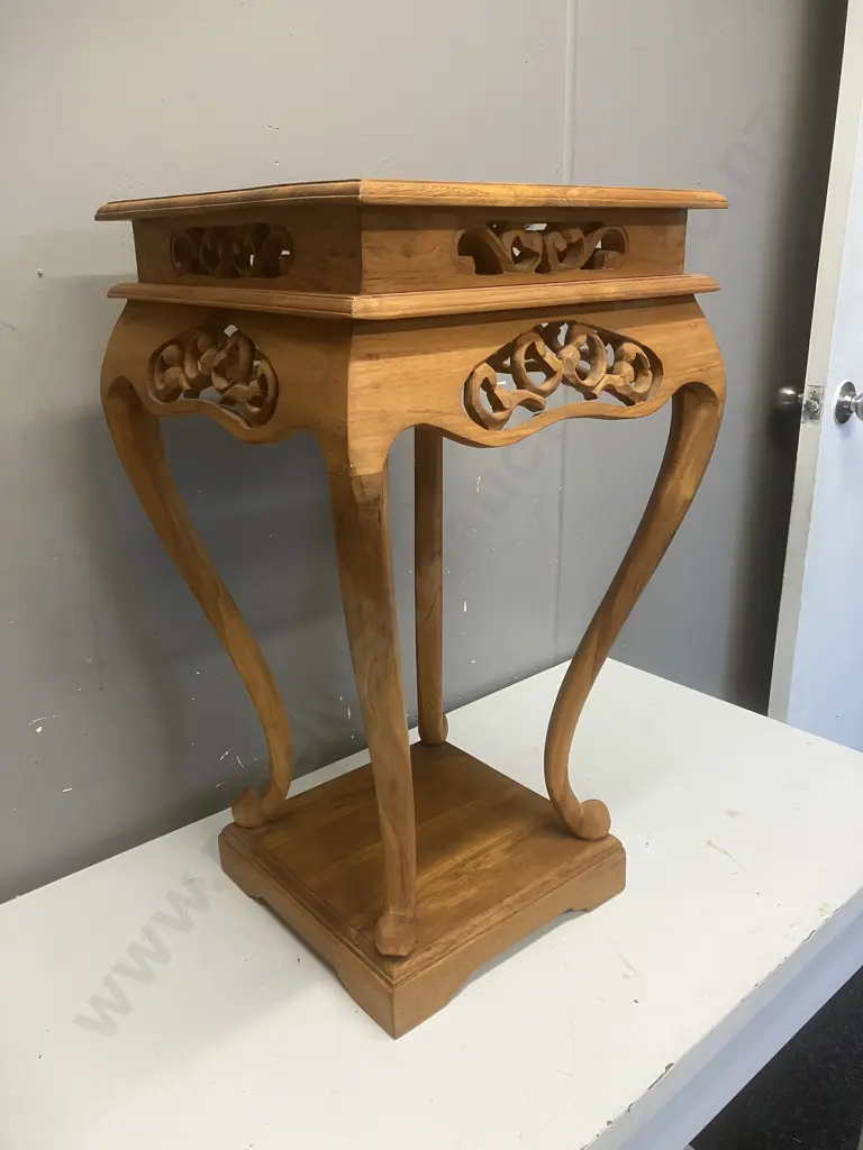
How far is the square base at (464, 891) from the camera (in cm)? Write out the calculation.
Opposite edges: (358, 1004), (615, 837)
Physical size ≈ 30.4 cm
Size in pixels = √((615 − 358)² + (1004 − 837)²) = 306 px
Focal length ≈ 930 px
Distance from the camera = focal length × physical size / size in pixels = 930 × 30.4 / 306 = 92.4 cm
